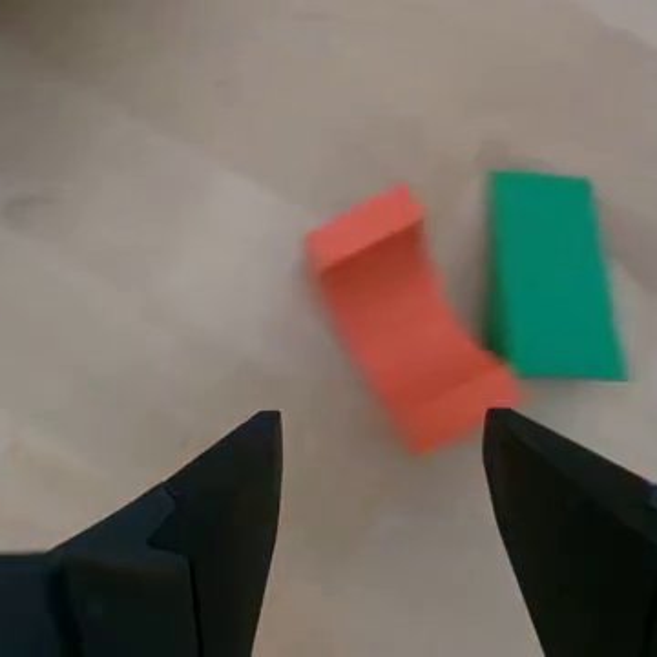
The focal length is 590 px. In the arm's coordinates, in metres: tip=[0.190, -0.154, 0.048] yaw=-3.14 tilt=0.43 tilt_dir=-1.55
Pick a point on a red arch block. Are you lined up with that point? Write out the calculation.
Red arch block: at (411, 342)
Spot straight below the gripper: (361, 414)
Offset right in the picture: about 0.011 m
Offset up in the picture: about 0.019 m
Picture right, in the arm's axes = (cos(yaw), sin(yaw)) = (cos(-3.14), sin(-3.14)) = (-1.000, -0.002)
Picture up, in the arm's axes = (-sin(yaw), cos(yaw)) = (0.002, -1.000)
Move = offset right * picture right + offset up * picture up = 0.011 * (-1.000, -0.002) + 0.019 * (0.002, -1.000) = (-0.011, -0.019) m
Target = tip + move = (0.190, -0.154) + (-0.011, -0.019) = (0.179, -0.173) m
Length of the move = sqrt((-0.011)^2 + (-0.019)^2) = 0.022 m
Lined up (within 0.02 m)? 0.022 >= 0.02, so no
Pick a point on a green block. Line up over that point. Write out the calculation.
Green block: at (552, 274)
Spot straight below the gripper: (361, 414)
Offset right in the picture: about 0.049 m
Offset up in the picture: about 0.038 m
Picture right, in the arm's axes = (cos(yaw), sin(yaw)) = (cos(-3.14), sin(-3.14)) = (-1.000, -0.002)
Picture up, in the arm's axes = (-sin(yaw), cos(yaw)) = (0.002, -1.000)
Move = offset right * picture right + offset up * picture up = 0.049 * (-1.000, -0.002) + 0.038 * (0.002, -1.000) = (-0.049, -0.038) m
Target = tip + move = (0.190, -0.154) + (-0.049, -0.038) = (0.141, -0.192) m
Length of the move = sqrt((-0.049)^2 + (-0.038)^2) = 0.062 m
Lined up already (within 0.02 m)? 0.062 >= 0.02, so no
